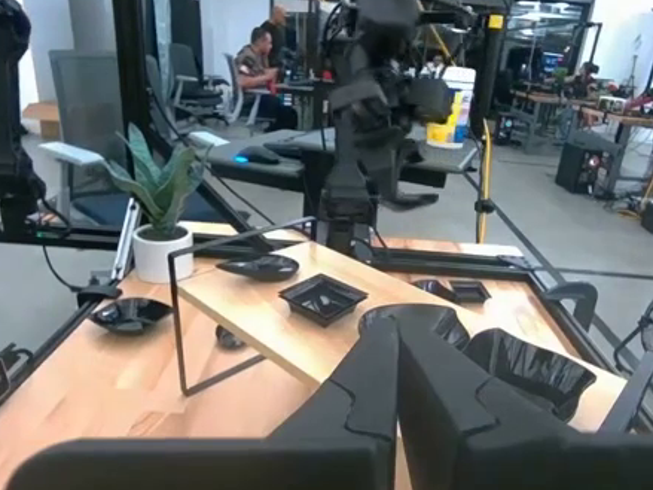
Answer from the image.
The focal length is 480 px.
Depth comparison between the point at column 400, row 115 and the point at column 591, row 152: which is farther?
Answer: The point at column 591, row 152
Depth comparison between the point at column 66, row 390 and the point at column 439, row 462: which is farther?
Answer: The point at column 66, row 390
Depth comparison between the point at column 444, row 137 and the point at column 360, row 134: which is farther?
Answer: The point at column 444, row 137
